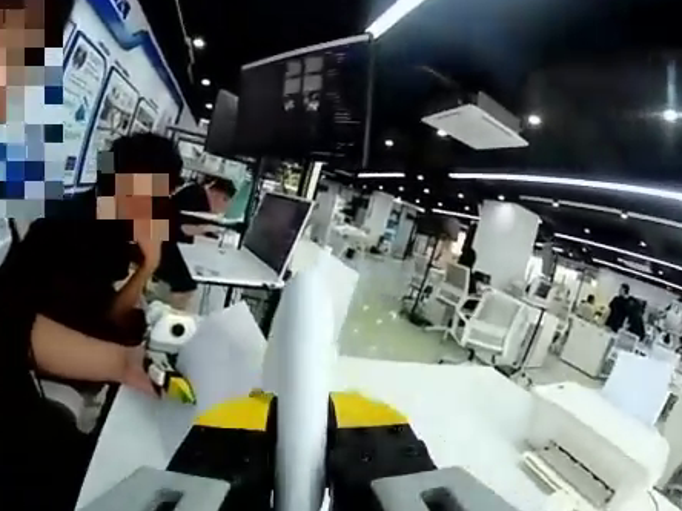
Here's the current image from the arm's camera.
1. Give me the direct distance from the point at 467,22 to the papers at 301,335.
Approx. 2.75m.
2. Give me the direct distance from the table at 484,415 to the laptop at 275,232.
Approx. 0.82m.
3. Give me the direct distance from the point at 417,65 to the point at 65,160.
Approx. 3.25m.
4. Give me the direct distance from the point at 303,352 to the point at 131,105.
Approx. 3.68m.
5. Give me the direct distance from the point at 544,149 to the point at 526,451.
Approx. 4.07m.
6. Determine whether the papers at 301,335 or the table at 484,415 is closer to the camera.
The papers.
7. How far away does the point at 303,352 sit from the point where this was shot?
Approx. 0.10m.
